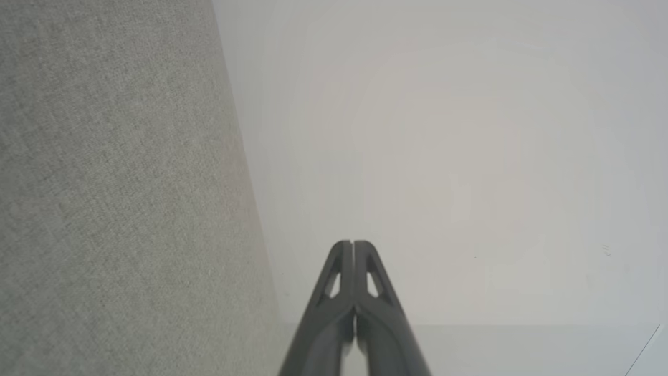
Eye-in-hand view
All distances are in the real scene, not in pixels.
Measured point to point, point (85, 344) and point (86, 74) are 5.0 inches apart.
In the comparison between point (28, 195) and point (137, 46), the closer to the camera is point (28, 195).
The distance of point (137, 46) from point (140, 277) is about 5.3 inches.
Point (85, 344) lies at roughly 6.5 inches from the camera.
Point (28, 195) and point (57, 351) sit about 2.7 inches from each other.
